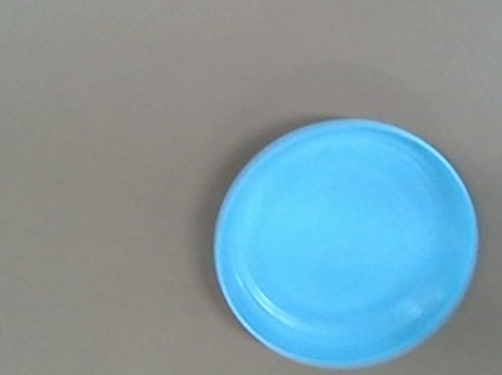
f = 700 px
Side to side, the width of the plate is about 20 cm.
